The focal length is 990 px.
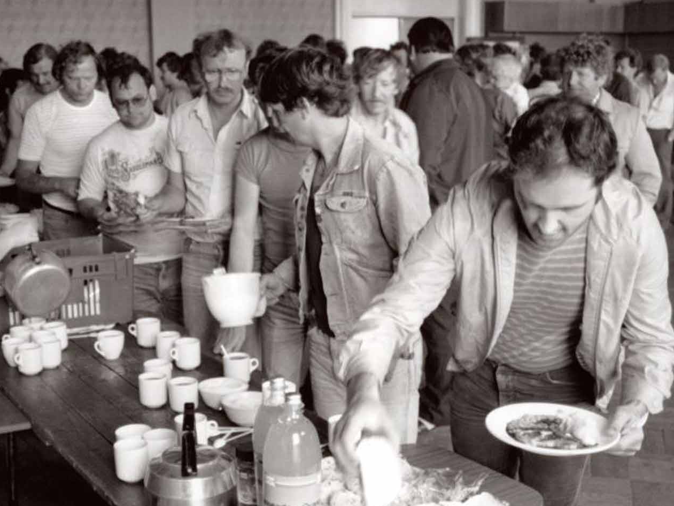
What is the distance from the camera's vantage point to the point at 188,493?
1.83 m

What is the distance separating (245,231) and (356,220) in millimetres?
603

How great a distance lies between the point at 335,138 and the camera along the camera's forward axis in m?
2.78

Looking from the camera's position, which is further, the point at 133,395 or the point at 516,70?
the point at 516,70

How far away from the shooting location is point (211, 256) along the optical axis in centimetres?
363

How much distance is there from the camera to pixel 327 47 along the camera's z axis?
6.20 meters

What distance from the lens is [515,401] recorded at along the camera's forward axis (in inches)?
92.8

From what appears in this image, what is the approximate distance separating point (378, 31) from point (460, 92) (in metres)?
6.66

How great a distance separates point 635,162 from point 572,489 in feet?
7.01

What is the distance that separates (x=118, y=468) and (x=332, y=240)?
1.04m

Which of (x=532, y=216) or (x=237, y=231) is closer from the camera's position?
(x=532, y=216)

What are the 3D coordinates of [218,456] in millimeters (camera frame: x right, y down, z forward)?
(-231, 398, 1928)

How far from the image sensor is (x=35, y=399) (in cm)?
255

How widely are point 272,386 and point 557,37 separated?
1133cm

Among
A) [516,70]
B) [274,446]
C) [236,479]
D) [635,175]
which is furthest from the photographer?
[516,70]

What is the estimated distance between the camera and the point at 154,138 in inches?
157

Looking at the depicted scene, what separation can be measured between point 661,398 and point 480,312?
0.44 metres

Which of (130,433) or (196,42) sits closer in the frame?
(130,433)

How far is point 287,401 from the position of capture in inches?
63.7

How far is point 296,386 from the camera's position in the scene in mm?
3263

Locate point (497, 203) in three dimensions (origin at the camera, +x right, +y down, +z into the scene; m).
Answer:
(0.36, -0.11, 2.21)

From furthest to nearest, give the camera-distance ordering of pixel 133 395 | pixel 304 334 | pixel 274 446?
pixel 304 334 → pixel 133 395 → pixel 274 446

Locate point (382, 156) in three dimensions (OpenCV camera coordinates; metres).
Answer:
(0.13, -0.27, 2.74)
